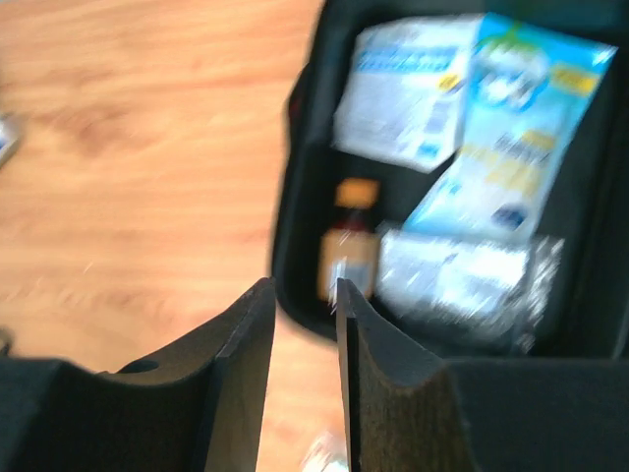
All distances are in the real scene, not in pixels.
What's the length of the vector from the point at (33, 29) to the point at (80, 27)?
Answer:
63 millimetres
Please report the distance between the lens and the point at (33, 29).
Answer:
461 millimetres
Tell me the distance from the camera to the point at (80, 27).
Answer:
443 millimetres
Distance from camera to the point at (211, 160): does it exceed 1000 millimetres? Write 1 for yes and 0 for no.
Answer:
0
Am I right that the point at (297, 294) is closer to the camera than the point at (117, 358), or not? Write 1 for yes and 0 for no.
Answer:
1
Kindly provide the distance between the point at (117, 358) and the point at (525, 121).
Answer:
429 millimetres
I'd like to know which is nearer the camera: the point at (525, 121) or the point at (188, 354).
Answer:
The point at (188, 354)
